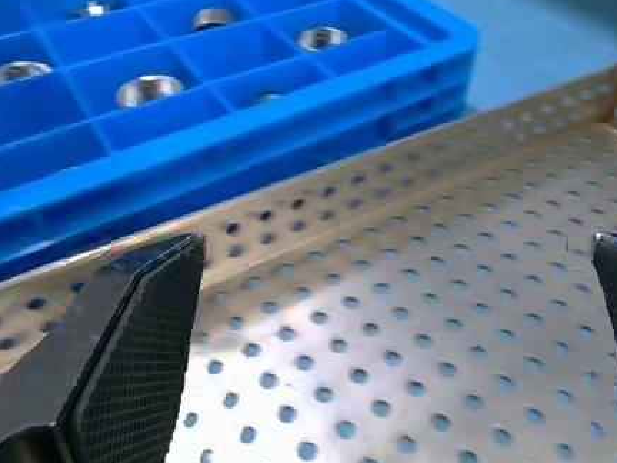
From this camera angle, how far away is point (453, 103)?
0.289m

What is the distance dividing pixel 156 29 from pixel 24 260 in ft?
0.561

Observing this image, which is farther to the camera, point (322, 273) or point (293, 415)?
point (322, 273)

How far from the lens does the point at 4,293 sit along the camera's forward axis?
19.3 centimetres

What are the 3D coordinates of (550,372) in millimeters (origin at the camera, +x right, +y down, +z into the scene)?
(92, 53, 215)

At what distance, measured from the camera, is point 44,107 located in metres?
0.288

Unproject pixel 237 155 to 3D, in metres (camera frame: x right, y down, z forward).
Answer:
(-0.029, -0.032, 0.233)

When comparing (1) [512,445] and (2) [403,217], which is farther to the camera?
(2) [403,217]

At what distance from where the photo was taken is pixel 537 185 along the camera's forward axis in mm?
285

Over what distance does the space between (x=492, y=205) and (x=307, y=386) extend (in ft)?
0.428

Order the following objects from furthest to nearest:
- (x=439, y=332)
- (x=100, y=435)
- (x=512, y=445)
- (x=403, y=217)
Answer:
1. (x=403, y=217)
2. (x=439, y=332)
3. (x=512, y=445)
4. (x=100, y=435)

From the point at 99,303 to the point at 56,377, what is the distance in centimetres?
1.3

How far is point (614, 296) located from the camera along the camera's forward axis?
0.093 metres

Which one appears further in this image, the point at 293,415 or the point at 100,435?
the point at 293,415

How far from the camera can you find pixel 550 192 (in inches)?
11.10

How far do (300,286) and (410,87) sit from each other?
0.108 meters

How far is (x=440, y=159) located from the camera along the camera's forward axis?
0.883ft

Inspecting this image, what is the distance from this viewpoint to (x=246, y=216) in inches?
8.99

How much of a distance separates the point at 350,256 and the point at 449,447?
0.293ft

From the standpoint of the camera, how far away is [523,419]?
0.666 ft

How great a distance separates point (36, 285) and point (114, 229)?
0.109 feet

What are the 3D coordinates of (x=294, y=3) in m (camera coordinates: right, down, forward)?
(-0.009, -0.156, 0.377)

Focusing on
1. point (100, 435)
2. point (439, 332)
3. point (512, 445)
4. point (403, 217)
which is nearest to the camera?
point (100, 435)
